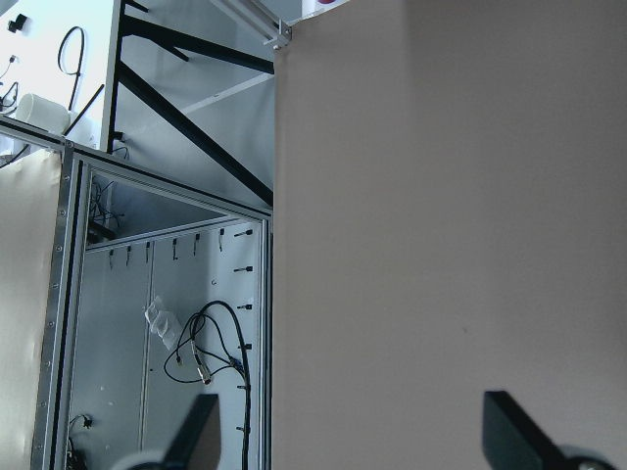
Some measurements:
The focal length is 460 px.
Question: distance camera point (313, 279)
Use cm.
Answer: 59.7

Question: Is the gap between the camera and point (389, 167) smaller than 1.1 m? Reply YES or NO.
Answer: YES

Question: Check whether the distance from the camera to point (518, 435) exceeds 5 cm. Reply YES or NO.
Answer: YES

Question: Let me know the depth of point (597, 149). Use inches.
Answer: 17.4

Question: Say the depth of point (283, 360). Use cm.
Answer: 60.0

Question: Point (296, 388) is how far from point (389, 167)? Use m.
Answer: 0.303

